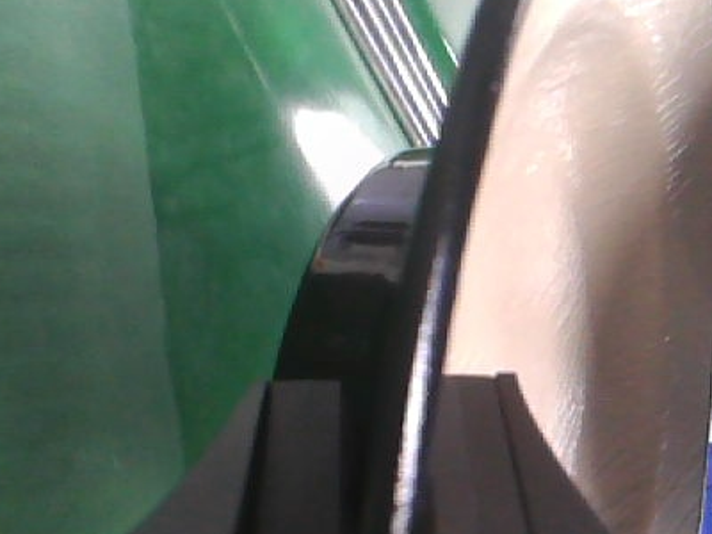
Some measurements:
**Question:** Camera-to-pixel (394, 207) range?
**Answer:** 0.136 m

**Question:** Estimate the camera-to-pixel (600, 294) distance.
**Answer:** 0.247 m

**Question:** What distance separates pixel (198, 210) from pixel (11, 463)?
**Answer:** 0.158 m

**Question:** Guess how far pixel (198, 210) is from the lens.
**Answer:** 0.451 m

